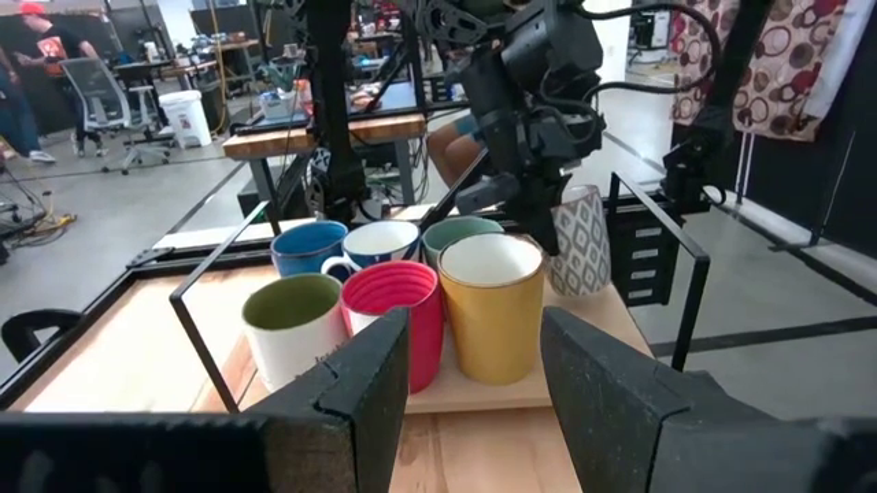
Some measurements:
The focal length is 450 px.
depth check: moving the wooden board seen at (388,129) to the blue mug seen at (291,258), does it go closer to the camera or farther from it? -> closer
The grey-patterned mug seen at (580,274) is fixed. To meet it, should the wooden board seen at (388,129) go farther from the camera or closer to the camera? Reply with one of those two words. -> closer
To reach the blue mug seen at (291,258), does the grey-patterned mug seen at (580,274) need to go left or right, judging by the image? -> left
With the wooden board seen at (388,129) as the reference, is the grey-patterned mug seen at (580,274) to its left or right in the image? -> right
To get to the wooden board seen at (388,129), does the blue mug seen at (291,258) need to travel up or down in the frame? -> up
